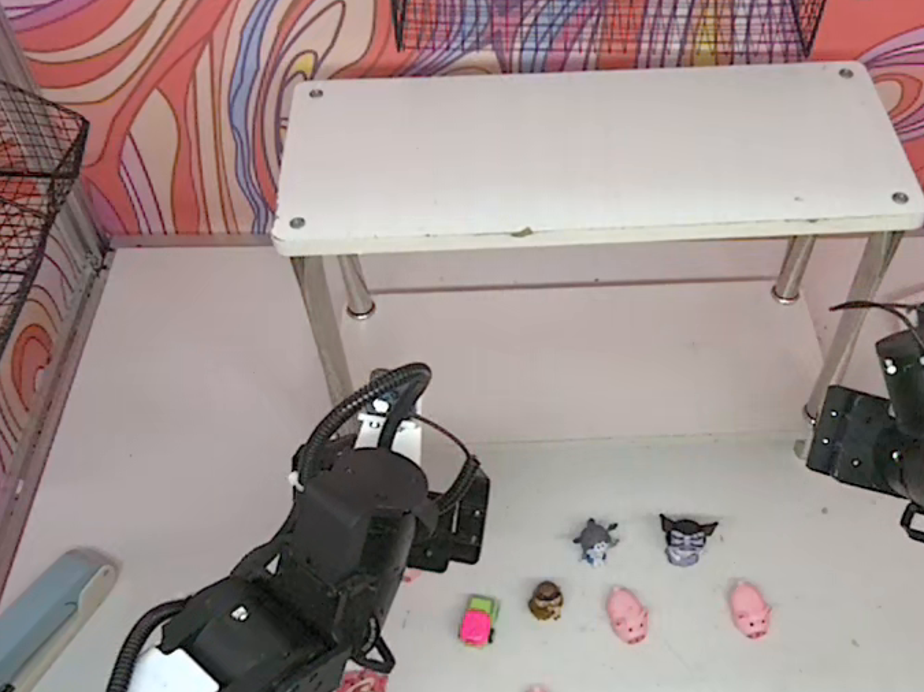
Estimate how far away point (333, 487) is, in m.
0.567
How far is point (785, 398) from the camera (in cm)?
100.6
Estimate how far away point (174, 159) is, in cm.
117.4
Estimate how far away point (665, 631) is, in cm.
91.7
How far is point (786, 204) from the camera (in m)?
0.776
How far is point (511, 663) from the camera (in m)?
0.899
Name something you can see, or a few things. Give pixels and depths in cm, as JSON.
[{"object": "pink green toy car", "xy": [477, 620], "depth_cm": 89.8}, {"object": "grey shark toy", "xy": [594, 540], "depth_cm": 93.7}, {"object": "grey stapler", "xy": [43, 621], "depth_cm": 87.0}, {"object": "dark purple figure toy", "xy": [685, 538], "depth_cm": 91.8}]
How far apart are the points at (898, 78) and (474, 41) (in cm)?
47.4
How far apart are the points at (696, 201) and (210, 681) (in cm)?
48.4
